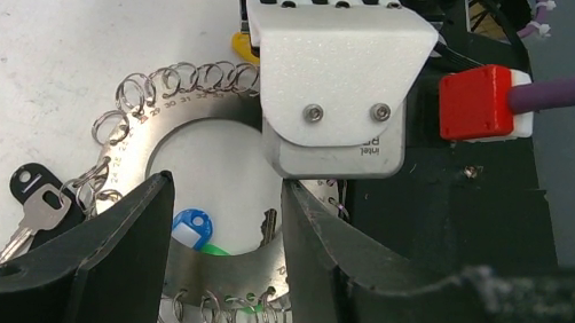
Input: Nearer to the end effector: the black-headed key at pixel (30, 186) or the blue key at pixel (191, 227)?
Output: the blue key
